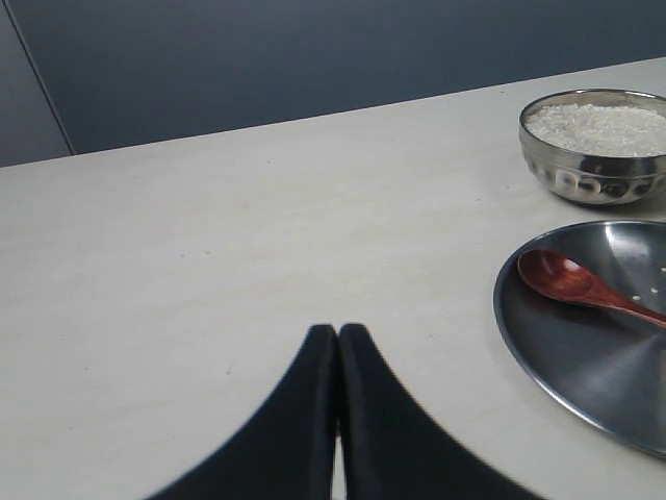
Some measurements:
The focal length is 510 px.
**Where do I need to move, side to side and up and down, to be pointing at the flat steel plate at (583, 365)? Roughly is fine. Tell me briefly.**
15 cm right and 12 cm down, roughly.

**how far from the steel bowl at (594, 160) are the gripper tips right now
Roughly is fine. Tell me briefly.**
35 cm from the fingertips.

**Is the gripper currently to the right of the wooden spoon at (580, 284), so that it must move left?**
No

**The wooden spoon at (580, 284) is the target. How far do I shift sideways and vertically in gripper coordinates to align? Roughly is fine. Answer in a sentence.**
Move 17 cm right and 9 cm down.

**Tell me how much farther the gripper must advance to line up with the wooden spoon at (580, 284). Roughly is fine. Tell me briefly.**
22 cm in the pointing direction.

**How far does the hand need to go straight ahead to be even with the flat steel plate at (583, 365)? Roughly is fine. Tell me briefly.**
Still 16 cm.

